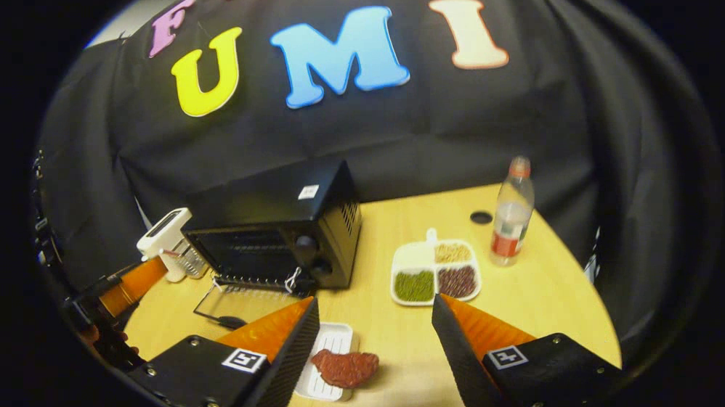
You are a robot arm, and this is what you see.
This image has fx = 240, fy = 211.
How far into the scene is the surface at x=423, y=363, counting from the camera? (in cm) -> The depth is 24.2 cm.
Looking at this photo, what's the depth of the surface at x=516, y=255? (in cm) -> Maybe 32.3 cm.
Need depth of the surface at x=359, y=343 from the camera. (in cm) -> Close to 29.8 cm.
Which one is more in the foreground, the surface at x=476, y=286 or the surface at x=474, y=167? -> The surface at x=476, y=286.
Which of the two, the surface at x=441, y=326 or the surface at x=544, y=249, is further from the camera? -> I'd go with the surface at x=544, y=249.
